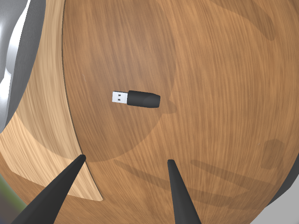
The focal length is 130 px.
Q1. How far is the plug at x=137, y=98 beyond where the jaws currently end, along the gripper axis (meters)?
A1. About 0.005 m along the axis.

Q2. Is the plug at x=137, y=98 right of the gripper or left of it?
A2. Right, as far as I can tell.

